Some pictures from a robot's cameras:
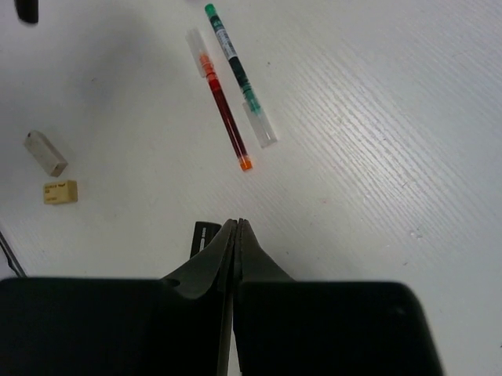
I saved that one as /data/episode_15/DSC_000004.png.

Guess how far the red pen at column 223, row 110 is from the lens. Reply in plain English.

From the look of it, the red pen at column 223, row 110 is 27.1 cm from the camera.

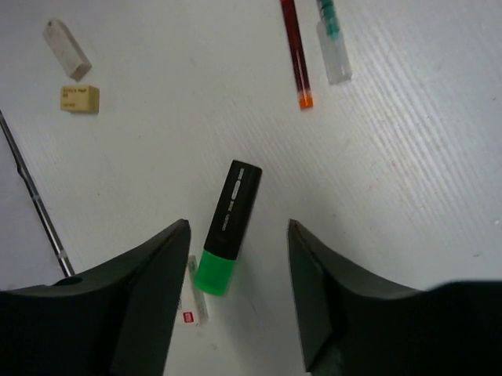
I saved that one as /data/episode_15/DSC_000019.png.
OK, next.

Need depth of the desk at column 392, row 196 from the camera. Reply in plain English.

Relative to the camera, the desk at column 392, row 196 sits at a depth of 20.6 cm.

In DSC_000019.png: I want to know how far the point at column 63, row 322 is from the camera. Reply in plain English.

From where the picture was taken, the point at column 63, row 322 is about 5.1 cm away.

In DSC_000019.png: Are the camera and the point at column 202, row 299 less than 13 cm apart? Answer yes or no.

No

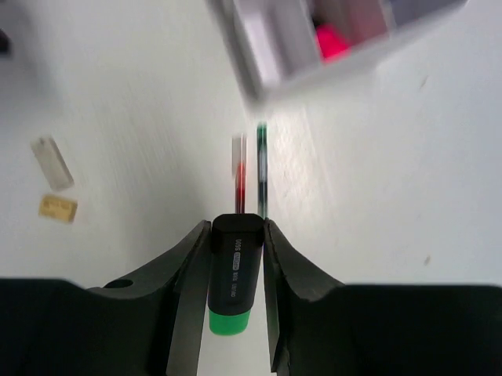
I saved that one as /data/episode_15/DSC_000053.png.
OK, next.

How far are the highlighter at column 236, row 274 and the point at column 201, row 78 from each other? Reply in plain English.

The direct distance between the highlighter at column 236, row 274 and the point at column 201, row 78 works out to 25.5 cm.

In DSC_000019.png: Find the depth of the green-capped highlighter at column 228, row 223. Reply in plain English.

The estimated depth of the green-capped highlighter at column 228, row 223 from the camera is 23.1 cm.

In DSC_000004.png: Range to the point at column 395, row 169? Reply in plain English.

The camera is separated from the point at column 395, row 169 by 23.7 cm.

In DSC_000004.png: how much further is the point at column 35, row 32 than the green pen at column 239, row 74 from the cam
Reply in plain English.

The distance from the camera to the point at column 35, row 32 exceeds that to the green pen at column 239, row 74 by 7.7 cm.

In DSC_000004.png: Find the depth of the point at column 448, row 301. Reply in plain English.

The distance between the lens and the point at column 448, row 301 is 22.4 cm.

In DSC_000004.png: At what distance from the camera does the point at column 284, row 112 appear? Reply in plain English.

The point at column 284, row 112 appears at a camera distance of 26.3 cm.

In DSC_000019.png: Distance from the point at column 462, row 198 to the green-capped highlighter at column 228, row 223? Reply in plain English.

The distance from the green-capped highlighter at column 228, row 223 to the point at column 462, row 198 is 15.8 cm.

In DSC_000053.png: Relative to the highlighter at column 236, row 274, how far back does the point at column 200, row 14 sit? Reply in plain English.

Subtracting the depth of the highlighter at column 236, row 274 from that of the point at column 200, row 14 gives 18.5 cm.

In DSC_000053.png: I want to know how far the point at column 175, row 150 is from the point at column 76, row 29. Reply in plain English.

The vector from the point at column 175, row 150 to the point at column 76, row 29 has a length of 16.4 cm.

